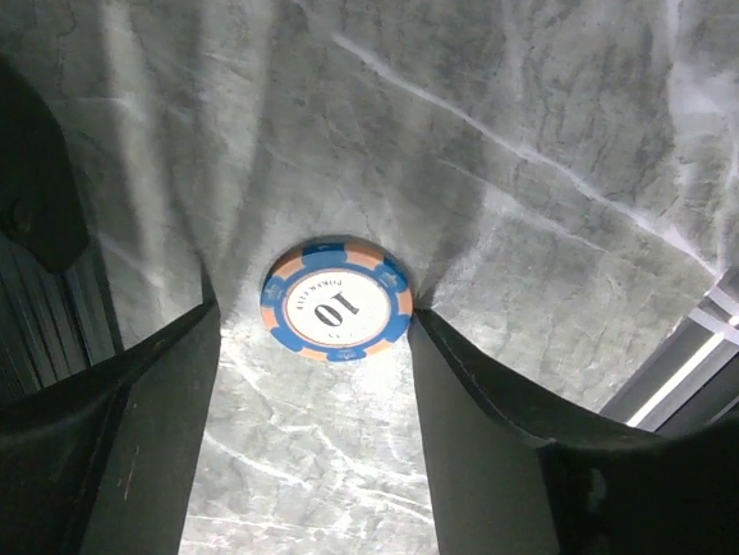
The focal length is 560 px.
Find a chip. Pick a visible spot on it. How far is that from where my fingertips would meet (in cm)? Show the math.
Where the fingertips would meet: at (312, 318), depth: about 14.9 cm
Chip: at (336, 298), depth: about 14.3 cm
Ahead = object depth - fingertip depth = 14.3 - 14.9 = -0.6 cm
Right of the fingertips: about 0.7 cm
Down from the fingertips: about -0.6 cm
Total distance = sqrt(ahead^2 + right^2 + down^2) = sqrt((-0.6)^2 + 0.7^2 + (-0.6)^2) = 1.1 cm
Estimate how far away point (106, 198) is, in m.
0.130
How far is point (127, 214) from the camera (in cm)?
13.2
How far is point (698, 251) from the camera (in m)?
0.135
